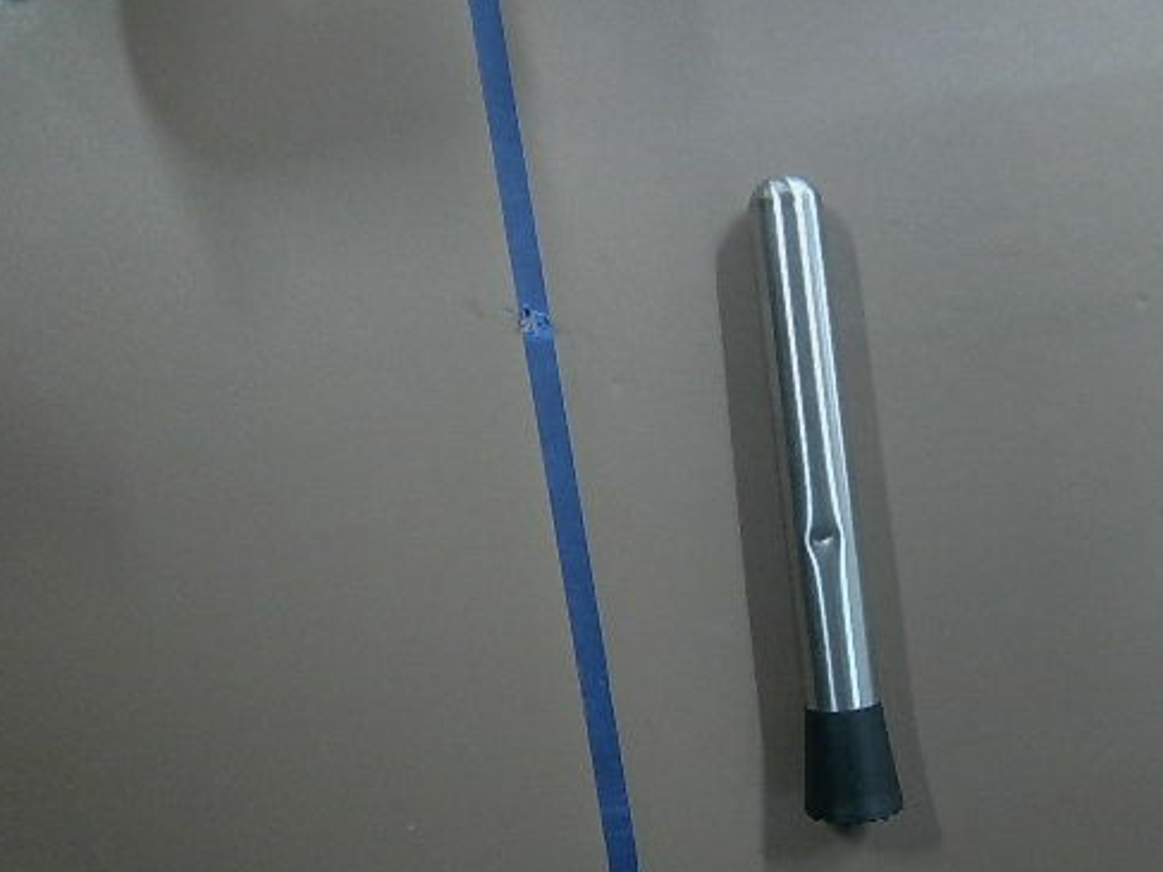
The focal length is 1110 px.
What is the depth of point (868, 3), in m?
0.376
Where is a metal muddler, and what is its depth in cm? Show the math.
Pixel: (851, 768)
Endpoints: (798, 181), (855, 823)
Apparent size = sqrt((855 - 798)**2 + (823 - 181)**2) = 645 px
Physical size ~ 20.5 cm
Depth = focal length * physical size / apparent size = 1110 * 20.5 / 645 = 35.3 cm
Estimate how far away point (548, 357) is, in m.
0.368
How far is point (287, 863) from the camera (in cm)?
36.3
